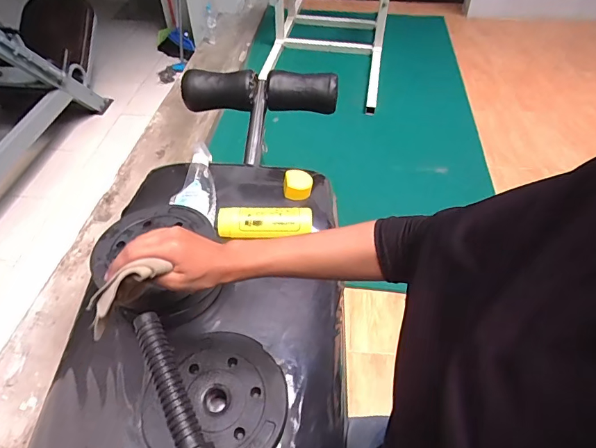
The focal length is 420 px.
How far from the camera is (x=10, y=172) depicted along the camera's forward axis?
6.867 ft

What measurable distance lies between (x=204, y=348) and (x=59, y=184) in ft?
6.432

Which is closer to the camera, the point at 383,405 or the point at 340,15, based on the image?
the point at 383,405

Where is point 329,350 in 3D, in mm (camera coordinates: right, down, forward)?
(51, 202, 666)

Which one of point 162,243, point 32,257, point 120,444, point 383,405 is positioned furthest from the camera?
point 32,257

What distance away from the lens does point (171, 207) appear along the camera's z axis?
0.709 meters

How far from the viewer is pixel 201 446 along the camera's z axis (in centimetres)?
34.3

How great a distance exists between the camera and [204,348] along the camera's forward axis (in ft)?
1.960

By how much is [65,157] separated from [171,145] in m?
0.688

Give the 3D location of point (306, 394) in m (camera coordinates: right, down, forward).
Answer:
(0.013, 0.250, 0.611)

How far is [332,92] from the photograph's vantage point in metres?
1.260

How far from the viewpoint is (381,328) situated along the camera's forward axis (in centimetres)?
141.7

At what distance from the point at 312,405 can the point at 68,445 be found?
33.4 centimetres

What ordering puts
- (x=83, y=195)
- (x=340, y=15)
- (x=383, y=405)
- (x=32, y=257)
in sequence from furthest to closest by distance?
(x=340, y=15) → (x=83, y=195) → (x=32, y=257) → (x=383, y=405)

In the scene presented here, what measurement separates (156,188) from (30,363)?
0.741 meters

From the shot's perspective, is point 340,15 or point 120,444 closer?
point 120,444

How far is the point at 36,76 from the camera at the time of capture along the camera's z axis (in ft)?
6.663

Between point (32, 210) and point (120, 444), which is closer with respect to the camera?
point (120, 444)

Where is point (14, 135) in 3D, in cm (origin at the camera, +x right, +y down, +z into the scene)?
(-143.9, -44.9, 210.8)

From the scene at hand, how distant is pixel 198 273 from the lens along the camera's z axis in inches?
17.18

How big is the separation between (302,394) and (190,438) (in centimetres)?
29.1

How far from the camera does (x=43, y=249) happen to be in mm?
2017

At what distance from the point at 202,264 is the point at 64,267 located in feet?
4.123
